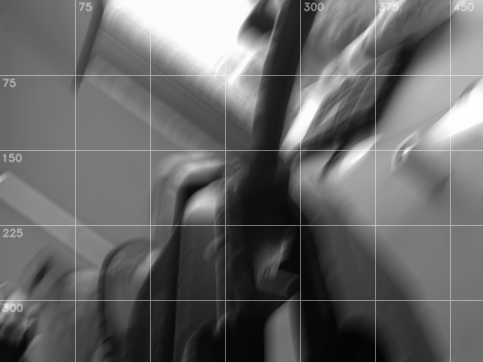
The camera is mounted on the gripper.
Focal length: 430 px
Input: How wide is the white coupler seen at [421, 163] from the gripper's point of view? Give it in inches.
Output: roughly 0.9 in
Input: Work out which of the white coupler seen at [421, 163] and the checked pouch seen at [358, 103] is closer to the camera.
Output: Looks like the white coupler.
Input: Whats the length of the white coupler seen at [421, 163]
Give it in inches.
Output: It measures roughly 1.5 in.
